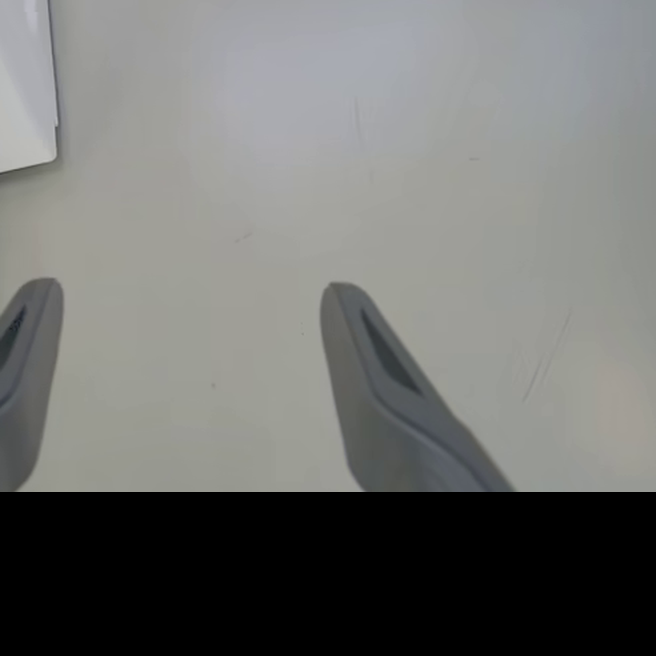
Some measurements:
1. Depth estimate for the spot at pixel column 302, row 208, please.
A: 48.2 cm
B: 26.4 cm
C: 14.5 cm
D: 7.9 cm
A
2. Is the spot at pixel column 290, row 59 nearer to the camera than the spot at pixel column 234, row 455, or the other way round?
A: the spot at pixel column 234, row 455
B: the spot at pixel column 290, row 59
A
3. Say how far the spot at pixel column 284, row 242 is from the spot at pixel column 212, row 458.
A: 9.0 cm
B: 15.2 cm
B
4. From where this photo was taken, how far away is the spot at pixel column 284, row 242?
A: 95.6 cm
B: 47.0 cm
B
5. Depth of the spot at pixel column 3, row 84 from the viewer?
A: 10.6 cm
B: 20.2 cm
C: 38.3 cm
C
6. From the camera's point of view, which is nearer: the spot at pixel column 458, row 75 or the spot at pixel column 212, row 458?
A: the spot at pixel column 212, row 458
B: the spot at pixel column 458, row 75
A
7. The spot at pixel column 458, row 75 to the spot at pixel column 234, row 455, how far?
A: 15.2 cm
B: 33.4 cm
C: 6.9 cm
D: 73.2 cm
B
